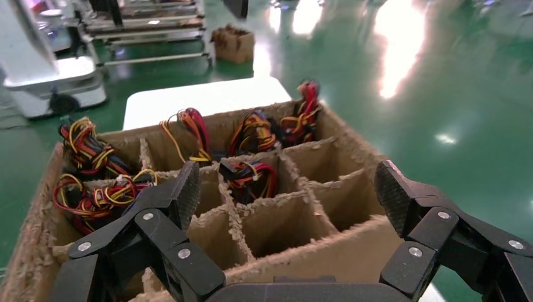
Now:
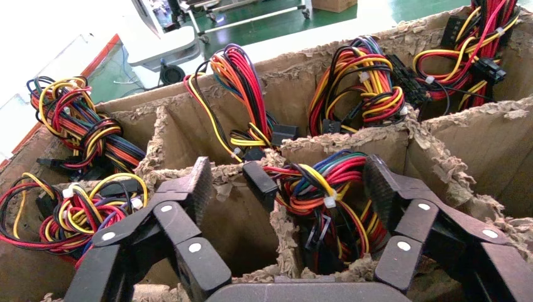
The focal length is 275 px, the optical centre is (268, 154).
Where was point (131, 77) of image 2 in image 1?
[4, 102]
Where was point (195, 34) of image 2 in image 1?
[93, 66]
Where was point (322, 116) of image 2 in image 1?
[237, 146]
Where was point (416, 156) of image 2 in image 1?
[281, 165]
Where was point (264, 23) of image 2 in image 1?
[168, 63]
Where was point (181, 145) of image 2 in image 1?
[152, 162]
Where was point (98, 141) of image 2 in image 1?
[104, 158]
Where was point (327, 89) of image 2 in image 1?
[240, 133]
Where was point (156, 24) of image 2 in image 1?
[48, 49]
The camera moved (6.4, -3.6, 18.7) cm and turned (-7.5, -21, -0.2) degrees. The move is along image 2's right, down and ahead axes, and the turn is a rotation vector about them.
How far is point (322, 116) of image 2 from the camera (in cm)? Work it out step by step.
In image 1: (237, 146)
Lens distortion: small
Corrected for the turn = (237, 146) rotated by (7.5, 21, 0.2) degrees = (340, 109)
Shift in x = 340 − 322 = 18 px
Pixels from centre = 340 − 268 = 72 px
Depth = (focal length × move right − pixels from centre × move ahead) / shift = (275 × 6.4 − 72 × 18.7) / 18 = (1760 − 1346.4) / 18 = 413.6 / 18 = 23.0 cm
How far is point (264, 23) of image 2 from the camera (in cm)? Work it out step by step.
In image 1: (168, 63)
Lens distortion: small
Corrected for the turn = (168, 63) rotated by (7.5, 21, 0.2) degrees = (271, 28)
Shift in x = 271 − 264 = 7 px, too small to triangulate
Depth ≈ 265.5 cm
